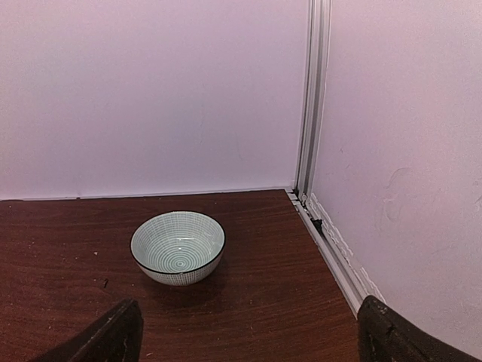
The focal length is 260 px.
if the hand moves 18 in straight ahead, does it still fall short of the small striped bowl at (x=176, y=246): nope
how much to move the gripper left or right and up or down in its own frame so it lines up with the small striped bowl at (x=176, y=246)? left by 3.5 in, then down by 4.6 in
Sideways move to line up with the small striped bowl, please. left by 3.5 in
